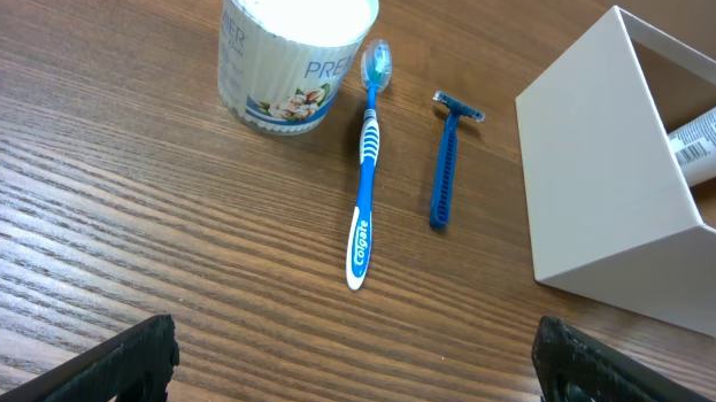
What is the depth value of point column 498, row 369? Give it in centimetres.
21.9 centimeters
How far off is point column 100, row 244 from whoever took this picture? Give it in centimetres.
17.2 centimeters
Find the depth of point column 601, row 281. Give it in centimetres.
24.1 centimeters
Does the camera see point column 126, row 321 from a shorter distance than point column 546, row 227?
yes
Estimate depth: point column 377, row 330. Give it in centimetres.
20.3 centimeters
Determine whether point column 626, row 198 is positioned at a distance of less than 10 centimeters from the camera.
no
